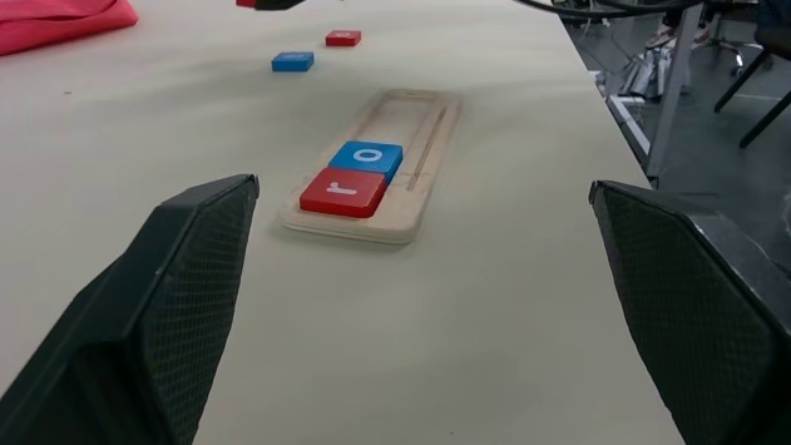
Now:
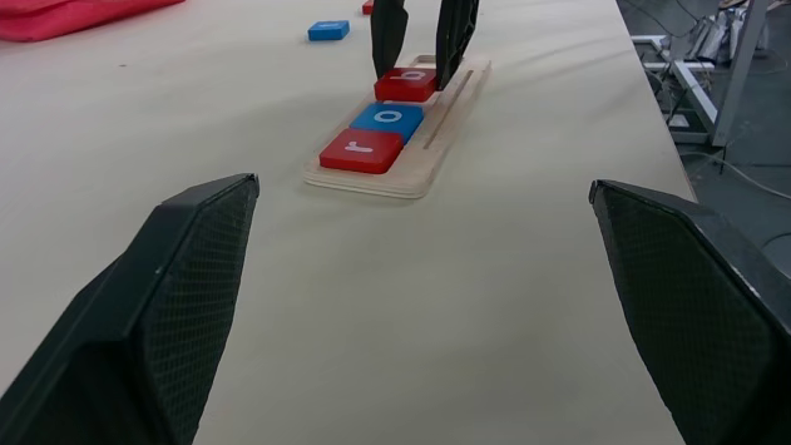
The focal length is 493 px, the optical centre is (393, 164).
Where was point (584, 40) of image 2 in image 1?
[548, 80]
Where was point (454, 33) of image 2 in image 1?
moved
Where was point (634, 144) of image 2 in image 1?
hidden
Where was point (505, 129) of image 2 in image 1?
[485, 169]
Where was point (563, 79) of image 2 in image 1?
[533, 118]
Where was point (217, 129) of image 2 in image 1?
[182, 166]
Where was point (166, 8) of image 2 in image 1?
[114, 31]
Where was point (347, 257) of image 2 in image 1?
[340, 309]
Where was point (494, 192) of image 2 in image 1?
[483, 235]
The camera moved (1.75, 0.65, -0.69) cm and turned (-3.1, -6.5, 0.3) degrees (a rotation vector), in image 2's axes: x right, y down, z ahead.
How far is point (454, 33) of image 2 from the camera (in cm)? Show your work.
Match in image 1: it moved, so can't triangulate
Depth by eye ≈ 25.9 cm
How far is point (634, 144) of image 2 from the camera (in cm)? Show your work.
Match in image 1: hidden, so can't triangulate
Depth by eye ≈ 23.0 cm
